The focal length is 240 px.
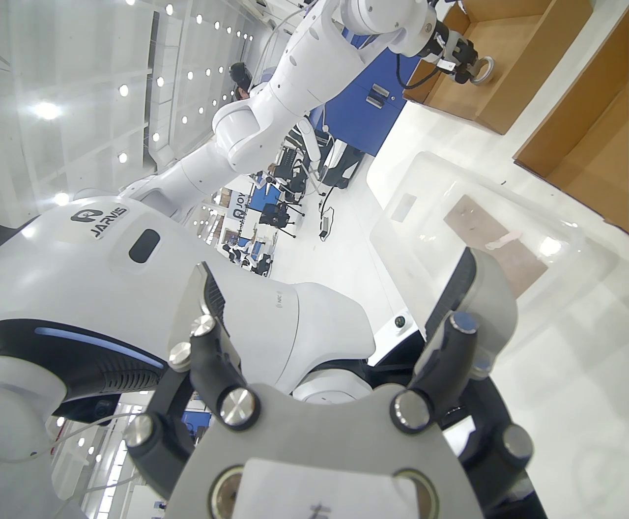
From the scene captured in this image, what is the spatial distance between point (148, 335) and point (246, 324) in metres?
0.147

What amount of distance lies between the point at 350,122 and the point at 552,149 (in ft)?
3.993

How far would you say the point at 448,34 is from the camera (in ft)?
1.170

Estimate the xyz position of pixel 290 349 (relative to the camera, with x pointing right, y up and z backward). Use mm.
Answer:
(-53, -179, -419)

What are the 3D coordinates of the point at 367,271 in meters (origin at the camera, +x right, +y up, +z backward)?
(0.430, -0.193, -2.139)

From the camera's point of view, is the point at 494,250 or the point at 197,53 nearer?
the point at 494,250

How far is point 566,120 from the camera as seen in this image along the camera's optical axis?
25.5cm

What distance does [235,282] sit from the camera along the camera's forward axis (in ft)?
1.382

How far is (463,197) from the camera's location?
1.369 feet

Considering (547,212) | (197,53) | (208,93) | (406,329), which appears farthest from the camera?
(208,93)

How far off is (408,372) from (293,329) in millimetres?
600

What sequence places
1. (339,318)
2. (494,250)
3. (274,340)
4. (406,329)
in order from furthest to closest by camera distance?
(406,329), (339,318), (274,340), (494,250)

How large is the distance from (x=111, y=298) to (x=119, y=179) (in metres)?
5.914

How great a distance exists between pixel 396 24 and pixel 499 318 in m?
0.421

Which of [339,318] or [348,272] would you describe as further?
[348,272]

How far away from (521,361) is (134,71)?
614.7 cm

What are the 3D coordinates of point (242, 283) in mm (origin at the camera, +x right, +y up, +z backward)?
(-143, -62, -430)

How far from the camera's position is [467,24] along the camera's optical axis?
1.679 feet

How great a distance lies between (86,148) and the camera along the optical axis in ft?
11.889

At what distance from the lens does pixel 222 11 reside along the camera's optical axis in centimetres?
507.2

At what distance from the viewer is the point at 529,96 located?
0.340 meters

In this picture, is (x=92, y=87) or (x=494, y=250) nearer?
(x=494, y=250)

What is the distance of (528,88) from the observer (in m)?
0.333
